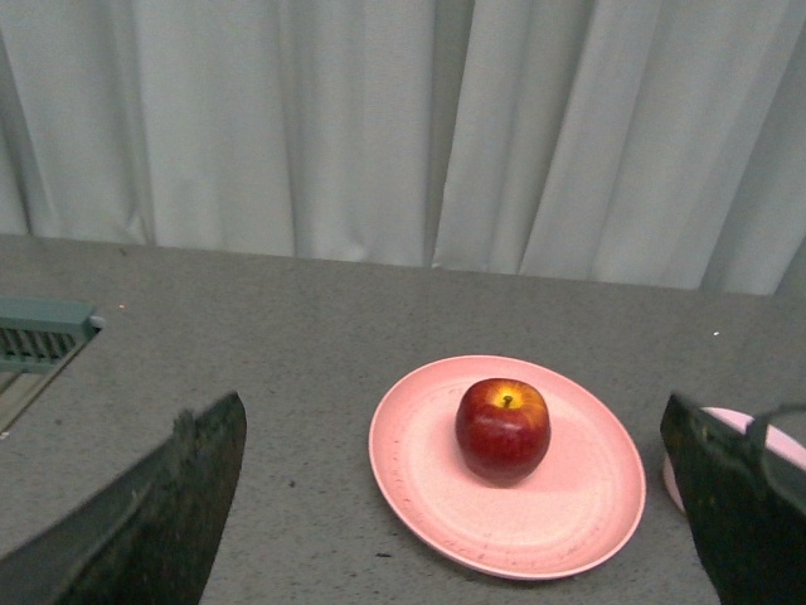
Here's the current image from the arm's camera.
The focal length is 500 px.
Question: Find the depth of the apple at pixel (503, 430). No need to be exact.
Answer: 38 cm

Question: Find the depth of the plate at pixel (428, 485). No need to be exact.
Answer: 41 cm

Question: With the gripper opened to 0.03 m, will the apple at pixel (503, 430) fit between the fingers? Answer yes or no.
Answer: No

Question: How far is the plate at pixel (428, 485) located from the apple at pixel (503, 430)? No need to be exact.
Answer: 8 cm

